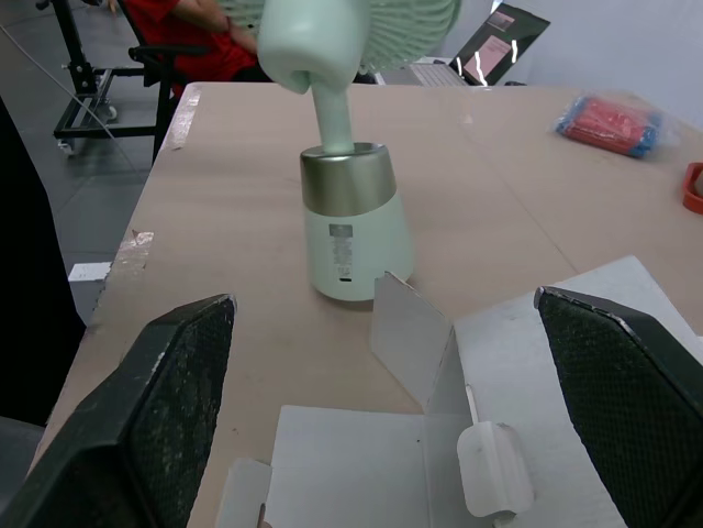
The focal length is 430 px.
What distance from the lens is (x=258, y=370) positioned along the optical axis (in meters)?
0.268

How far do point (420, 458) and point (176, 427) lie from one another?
19.5 centimetres

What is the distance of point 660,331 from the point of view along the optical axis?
70 millimetres

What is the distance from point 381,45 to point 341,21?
0.045 m

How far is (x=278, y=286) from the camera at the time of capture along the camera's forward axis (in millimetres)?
327

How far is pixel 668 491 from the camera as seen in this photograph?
6.1 cm

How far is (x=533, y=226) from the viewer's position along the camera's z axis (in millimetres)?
416

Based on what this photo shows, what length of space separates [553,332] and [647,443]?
0.110 feet

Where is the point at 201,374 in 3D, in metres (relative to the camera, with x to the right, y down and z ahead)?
(-0.028, 0.020, 0.078)

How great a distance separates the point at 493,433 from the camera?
129 mm

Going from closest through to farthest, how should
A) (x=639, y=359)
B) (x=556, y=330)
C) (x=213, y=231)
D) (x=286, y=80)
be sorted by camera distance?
1. (x=639, y=359)
2. (x=556, y=330)
3. (x=286, y=80)
4. (x=213, y=231)

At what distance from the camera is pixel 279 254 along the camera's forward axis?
1.170 feet

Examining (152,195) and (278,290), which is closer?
(278,290)

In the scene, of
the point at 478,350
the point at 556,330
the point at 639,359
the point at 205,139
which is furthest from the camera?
the point at 205,139

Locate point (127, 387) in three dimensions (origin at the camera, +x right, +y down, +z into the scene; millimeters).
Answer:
(-32, 18, 61)

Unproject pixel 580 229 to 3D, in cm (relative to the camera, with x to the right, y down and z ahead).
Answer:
(22.9, -3.5, 41.9)

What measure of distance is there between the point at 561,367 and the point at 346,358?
0.199 m

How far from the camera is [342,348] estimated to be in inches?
11.29

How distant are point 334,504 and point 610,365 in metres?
0.178

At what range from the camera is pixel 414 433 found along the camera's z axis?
0.794 ft

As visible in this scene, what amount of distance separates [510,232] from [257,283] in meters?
0.241

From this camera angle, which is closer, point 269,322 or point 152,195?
point 269,322

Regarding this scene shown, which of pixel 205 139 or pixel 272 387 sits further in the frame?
pixel 205 139
